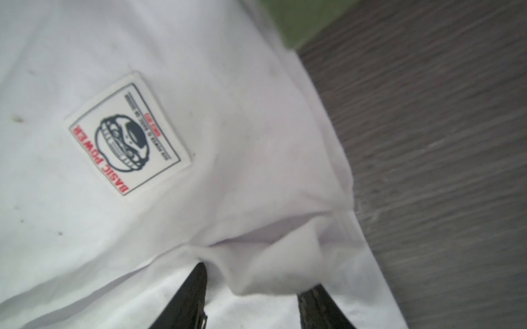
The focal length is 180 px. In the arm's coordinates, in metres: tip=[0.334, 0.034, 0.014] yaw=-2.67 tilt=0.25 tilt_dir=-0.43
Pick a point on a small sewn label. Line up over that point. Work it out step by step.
Small sewn label: at (129, 134)
Going straight down, the gripper lands at: (258, 270)
Offset right in the picture ≈ -0.055 m
Offset up in the picture ≈ 0.064 m
Picture right, in the arm's axes = (cos(yaw), sin(yaw)) = (cos(-2.67), sin(-2.67)) = (-0.891, -0.454)
Picture up, in the arm's axes = (-sin(yaw), cos(yaw)) = (0.454, -0.891)
Move = offset right × picture right + offset up × picture up = -0.055 × (-0.891, -0.454) + 0.064 × (0.454, -0.891) = (0.078, -0.032) m
New position = tip + move = (0.334, 0.034) + (0.078, -0.032) = (0.412, 0.002) m
Distance to move = √(0.078² + (-0.032)²) = 0.084 m
Already lined up (within 0.02 m)? 0.084 ≥ 0.02, so no
